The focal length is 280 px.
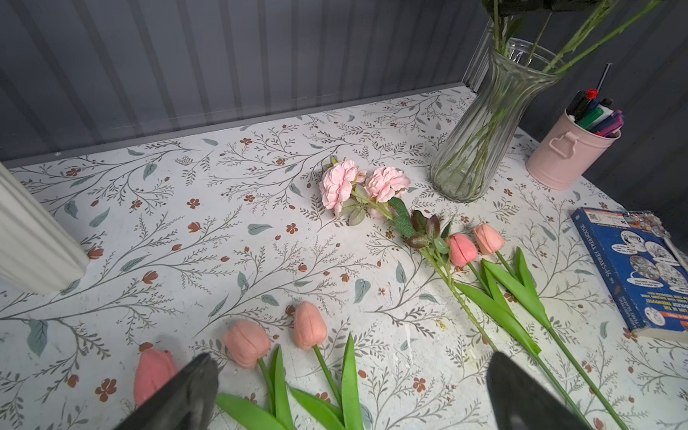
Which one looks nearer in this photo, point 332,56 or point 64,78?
point 64,78

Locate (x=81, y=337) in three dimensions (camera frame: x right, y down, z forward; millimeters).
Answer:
(-258, 113, 282)

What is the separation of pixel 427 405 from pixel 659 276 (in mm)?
403

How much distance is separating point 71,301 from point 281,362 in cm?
23.0

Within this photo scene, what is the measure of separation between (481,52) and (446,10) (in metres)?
0.190

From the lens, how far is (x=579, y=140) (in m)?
0.459

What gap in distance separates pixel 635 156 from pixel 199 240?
80.2 centimetres

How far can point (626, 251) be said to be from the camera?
1.381ft

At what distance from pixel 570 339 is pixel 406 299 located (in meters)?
0.215

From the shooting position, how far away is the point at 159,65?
0.423 meters

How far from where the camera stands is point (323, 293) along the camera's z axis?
34.2cm

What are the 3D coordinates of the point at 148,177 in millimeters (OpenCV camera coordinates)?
(-283, -51, 408)

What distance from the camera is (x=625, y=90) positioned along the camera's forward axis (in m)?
0.520

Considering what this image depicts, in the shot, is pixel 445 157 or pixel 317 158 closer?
pixel 445 157

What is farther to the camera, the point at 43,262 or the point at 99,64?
the point at 99,64

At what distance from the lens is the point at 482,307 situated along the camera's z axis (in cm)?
35.4

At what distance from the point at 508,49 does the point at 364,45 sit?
296mm

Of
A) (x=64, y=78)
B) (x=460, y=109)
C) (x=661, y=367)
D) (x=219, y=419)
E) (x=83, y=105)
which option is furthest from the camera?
(x=460, y=109)

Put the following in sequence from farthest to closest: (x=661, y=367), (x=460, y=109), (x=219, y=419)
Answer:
(x=460, y=109)
(x=661, y=367)
(x=219, y=419)

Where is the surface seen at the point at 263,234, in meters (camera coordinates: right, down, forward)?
(-0.108, 0.025, 0.380)

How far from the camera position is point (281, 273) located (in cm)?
35.0

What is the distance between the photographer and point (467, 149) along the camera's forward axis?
1.317ft

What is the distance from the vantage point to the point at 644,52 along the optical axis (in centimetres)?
48.4
